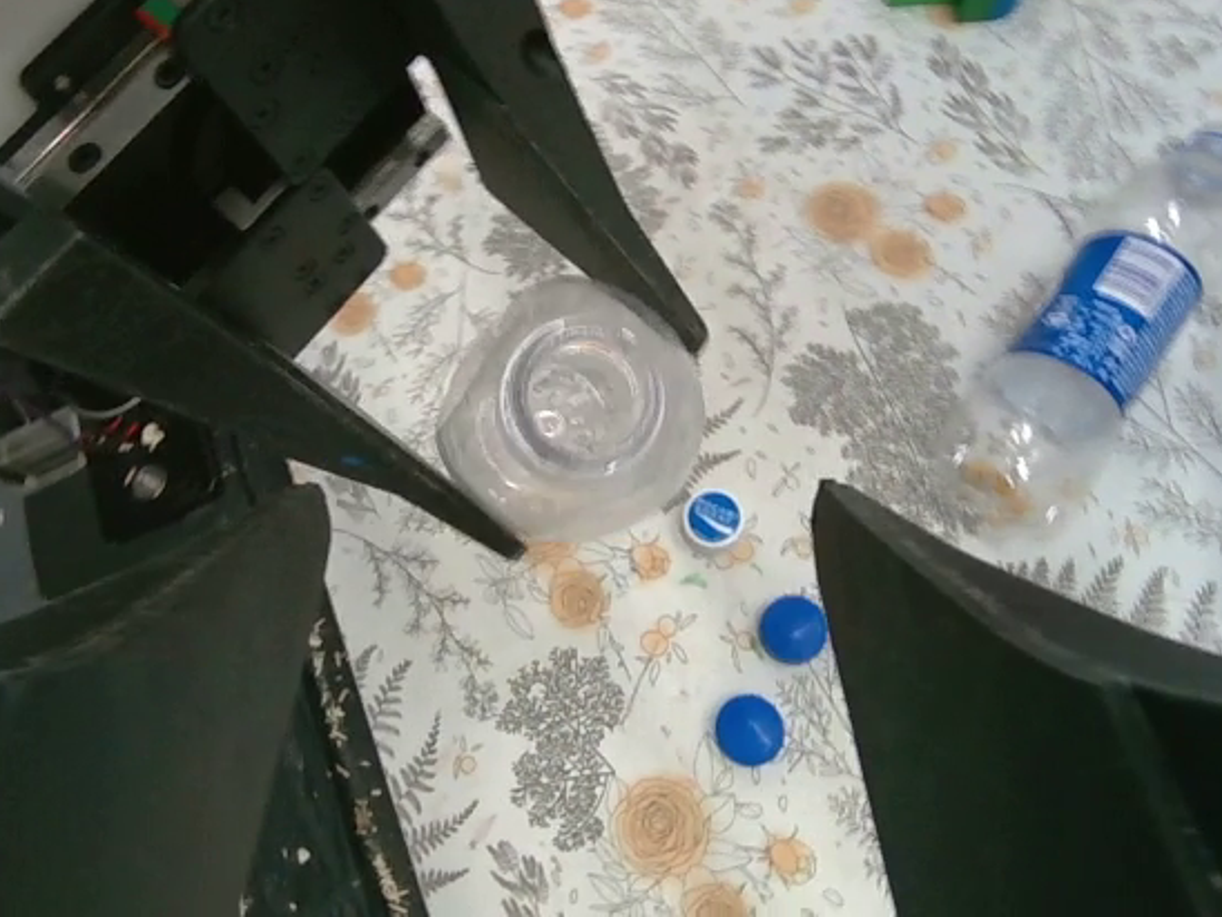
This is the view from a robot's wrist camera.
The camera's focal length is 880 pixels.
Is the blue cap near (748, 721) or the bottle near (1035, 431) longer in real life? bottle
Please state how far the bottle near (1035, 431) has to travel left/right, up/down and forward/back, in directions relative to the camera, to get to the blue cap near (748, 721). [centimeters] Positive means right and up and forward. -14.0, -12.5, -2.6
